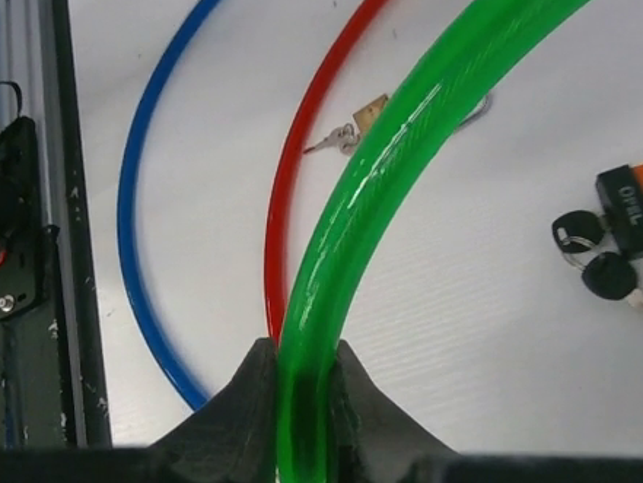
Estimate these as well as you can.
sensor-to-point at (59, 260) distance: 48.8 cm
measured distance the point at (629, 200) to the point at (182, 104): 33.8 cm
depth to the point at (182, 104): 47.3 cm
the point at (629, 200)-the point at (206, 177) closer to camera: the point at (629, 200)
